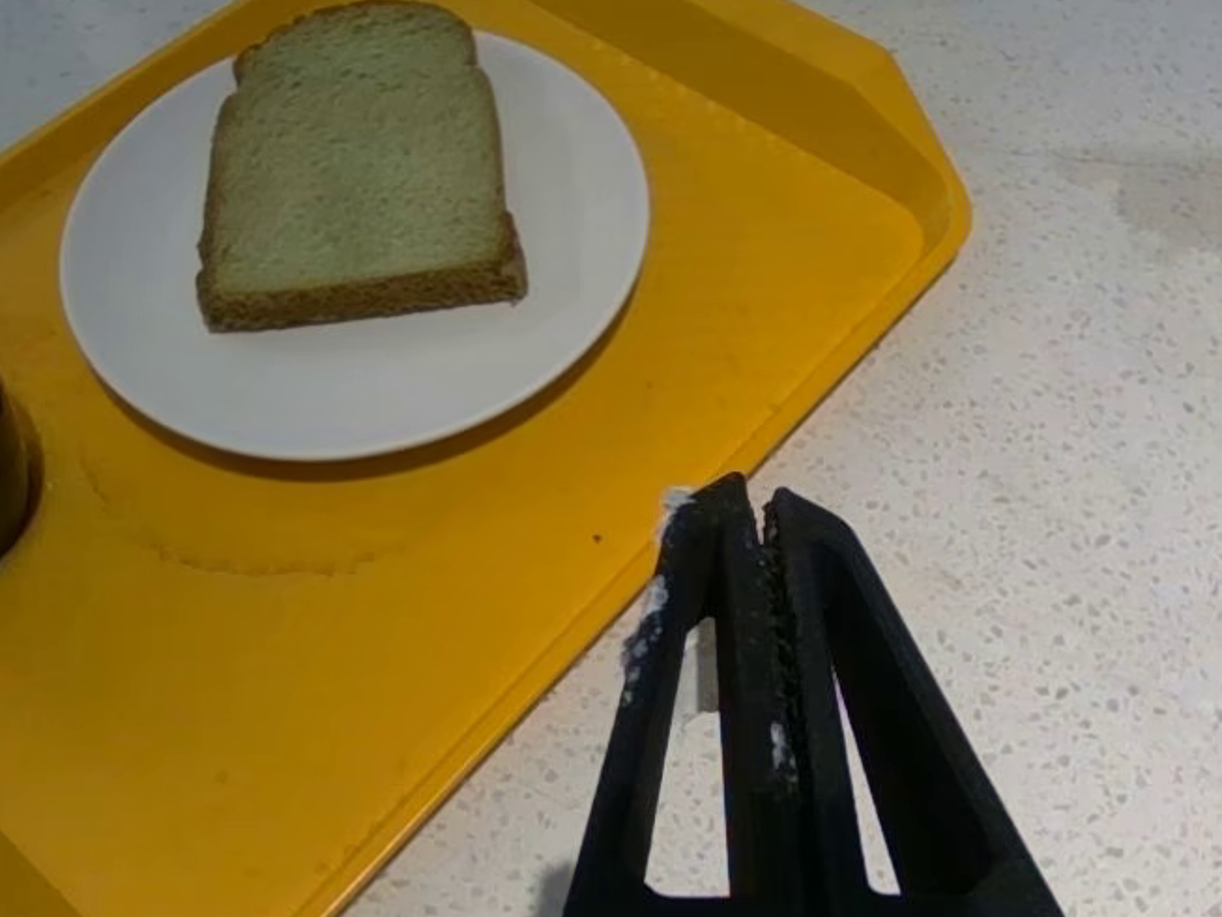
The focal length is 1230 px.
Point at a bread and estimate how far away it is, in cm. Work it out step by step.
Location: (356, 219)
Opposite edges: (210, 178), (500, 143)
Span in the image = √((500 - 210)² + (178 - 143)²) = 292 px
Real span ≈ 10.0 cm
Depth = focal length · real span / span in the image = 1230 · 10.0 / 292 = 42.1 cm
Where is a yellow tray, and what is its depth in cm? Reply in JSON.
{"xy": [83, 768], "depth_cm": 34.6}
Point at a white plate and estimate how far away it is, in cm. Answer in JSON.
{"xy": [356, 388], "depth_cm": 39.9}
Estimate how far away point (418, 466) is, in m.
0.394
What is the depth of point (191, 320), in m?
0.412
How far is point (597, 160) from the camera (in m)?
0.441
